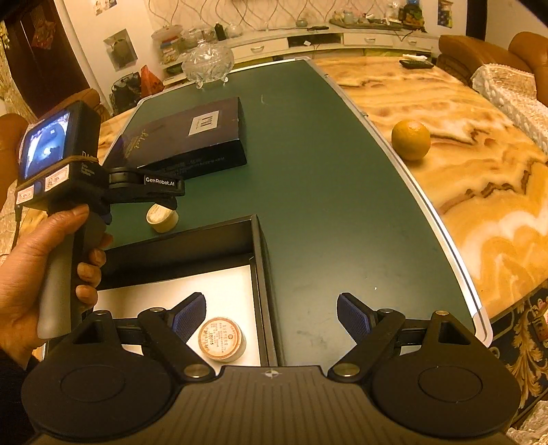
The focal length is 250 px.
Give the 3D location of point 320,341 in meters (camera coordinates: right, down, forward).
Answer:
(0.045, 0.099, 0.223)

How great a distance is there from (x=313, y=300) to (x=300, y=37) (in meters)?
2.076

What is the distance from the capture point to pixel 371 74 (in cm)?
58.3

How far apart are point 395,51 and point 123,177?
2.409 m

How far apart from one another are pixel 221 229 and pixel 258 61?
1.931 meters

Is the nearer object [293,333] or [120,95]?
[293,333]

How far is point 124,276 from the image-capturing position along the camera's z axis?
289 mm

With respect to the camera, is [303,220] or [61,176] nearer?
[61,176]

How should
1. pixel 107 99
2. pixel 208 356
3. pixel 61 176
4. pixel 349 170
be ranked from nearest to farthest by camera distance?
pixel 61 176, pixel 208 356, pixel 349 170, pixel 107 99

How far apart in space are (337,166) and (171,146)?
0.846 feet

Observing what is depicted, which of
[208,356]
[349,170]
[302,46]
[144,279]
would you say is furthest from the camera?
[302,46]

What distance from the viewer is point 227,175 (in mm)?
377

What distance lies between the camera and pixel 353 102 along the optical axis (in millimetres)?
452

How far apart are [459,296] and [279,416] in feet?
0.868

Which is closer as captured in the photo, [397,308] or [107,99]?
[397,308]

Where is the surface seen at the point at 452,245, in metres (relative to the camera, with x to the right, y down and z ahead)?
(0.212, 0.011, 0.246)

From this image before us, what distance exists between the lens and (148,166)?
1.173ft

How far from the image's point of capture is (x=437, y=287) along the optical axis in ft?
0.745

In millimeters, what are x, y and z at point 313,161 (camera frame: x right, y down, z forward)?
(62, -110, 365)

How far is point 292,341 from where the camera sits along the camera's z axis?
0.228 meters

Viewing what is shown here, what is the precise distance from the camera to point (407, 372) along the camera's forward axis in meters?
0.052

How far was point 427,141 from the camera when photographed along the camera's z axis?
1.028 ft

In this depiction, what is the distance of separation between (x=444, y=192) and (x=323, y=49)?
6.272 ft
